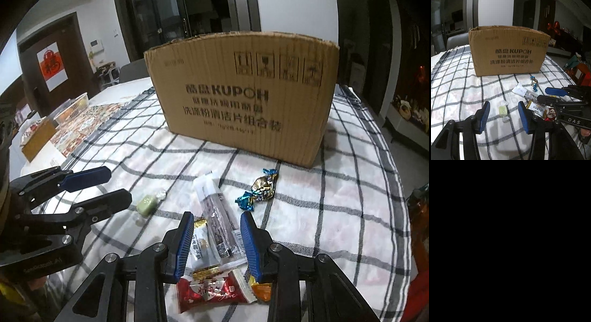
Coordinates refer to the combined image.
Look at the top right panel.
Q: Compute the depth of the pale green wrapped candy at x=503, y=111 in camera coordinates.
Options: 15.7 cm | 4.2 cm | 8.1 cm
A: 15.7 cm
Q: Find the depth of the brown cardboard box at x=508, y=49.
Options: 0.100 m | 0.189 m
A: 0.189 m
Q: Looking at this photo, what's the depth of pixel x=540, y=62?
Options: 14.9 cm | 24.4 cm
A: 24.4 cm
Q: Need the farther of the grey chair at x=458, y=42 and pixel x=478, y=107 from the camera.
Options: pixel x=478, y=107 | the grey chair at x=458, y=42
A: the grey chair at x=458, y=42
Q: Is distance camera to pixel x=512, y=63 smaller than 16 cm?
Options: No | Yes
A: No
